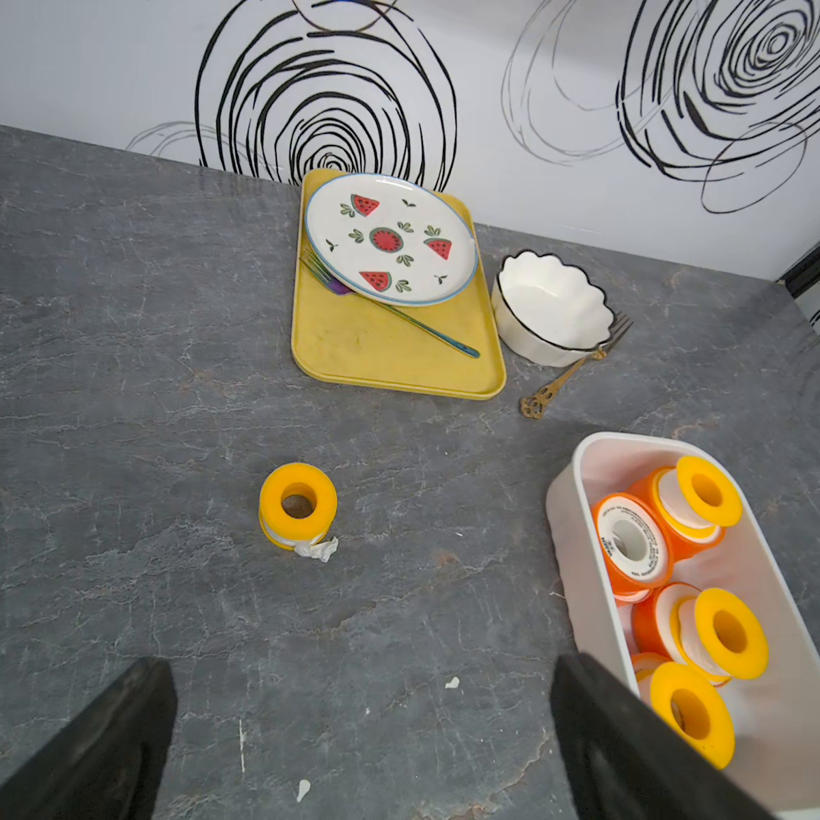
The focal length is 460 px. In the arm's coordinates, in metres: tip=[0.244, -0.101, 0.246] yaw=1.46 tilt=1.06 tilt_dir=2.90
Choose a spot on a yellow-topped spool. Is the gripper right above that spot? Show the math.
Yellow-topped spool: at (299, 497)
Spot straight below the gripper: (271, 713)
Error right in the image ≈ 0.008 m
Error up in the image ≈ 0.139 m
Image right, in the arm's axes = (cos(yaw), sin(yaw)) = (cos(1.46), sin(1.46)) = (0.111, 0.994)
Image up, in the arm's axes = (-sin(yaw), cos(yaw)) = (-0.994, 0.111)
Move = error right * image right + error up * image up = 0.008 * (0.111, 0.994) + 0.139 * (-0.994, 0.111) = (-0.137, 0.023) m
Target = tip + move = (0.244, -0.101) + (-0.137, 0.023) = (0.107, -0.078) m
Length of the move = sqrt((-0.137)^2 + 0.023^2) = 0.139 m
Lined up (within 0.02 m)? 0.139 >= 0.02, so no
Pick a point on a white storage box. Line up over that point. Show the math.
White storage box: at (796, 749)
Spot straight below the gripper: (271, 713)
Error right in the image ≈ 0.363 m
Error up in the image ≈ -0.020 m
Image right, in the arm's axes = (cos(yaw), sin(yaw)) = (cos(1.46), sin(1.46)) = (0.111, 0.994)
Image up, in the arm's axes = (-sin(yaw), cos(yaw)) = (-0.994, 0.111)
Move = error right * image right + error up * image up = 0.363 * (0.111, 0.994) + (-0.020) * (-0.994, 0.111) = (0.060, 0.359) m
Target = tip + move = (0.244, -0.101) + (0.060, 0.359) = (0.304, 0.258) m
Length of the move = sqrt(0.060^2 + 0.359^2) = 0.364 m
Lined up before moving (within 0.02 m)? 0.364 >= 0.02, so no
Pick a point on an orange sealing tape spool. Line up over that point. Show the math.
Orange sealing tape spool: at (636, 556)
Spot straight below the gripper: (271, 713)
Error right in the image ≈ 0.268 m
Error up in the image ≈ 0.098 m
Image right, in the arm's axes = (cos(yaw), sin(yaw)) = (cos(1.46), sin(1.46)) = (0.111, 0.994)
Image up, in the arm's axes = (-sin(yaw), cos(yaw)) = (-0.994, 0.111)
Move = error right * image right + error up * image up = 0.268 * (0.111, 0.994) + 0.098 * (-0.994, 0.111) = (-0.068, 0.277) m
Target = tip + move = (0.244, -0.101) + (-0.068, 0.277) = (0.176, 0.176) m
Length of the move = sqrt((-0.068)^2 + 0.277^2) = 0.285 m
Lined up before moving (within 0.02 m)? 0.285 >= 0.02, so no
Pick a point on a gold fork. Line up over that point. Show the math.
Gold fork: at (536, 402)
Spot straight below the gripper: (271, 713)
Error right in the image ≈ 0.245 m
Error up in the image ≈ 0.259 m
Image right, in the arm's axes = (cos(yaw), sin(yaw)) = (cos(1.46), sin(1.46)) = (0.111, 0.994)
Image up, in the arm's axes = (-sin(yaw), cos(yaw)) = (-0.994, 0.111)
Move = error right * image right + error up * image up = 0.245 * (0.111, 0.994) + 0.259 * (-0.994, 0.111) = (-0.230, 0.272) m
Target = tip + move = (0.244, -0.101) + (-0.230, 0.272) = (0.014, 0.171) m
Length of the move = sqrt((-0.230)^2 + 0.272^2) = 0.356 m
Lined up before moving (within 0.02 m)? 0.356 >= 0.02, so no
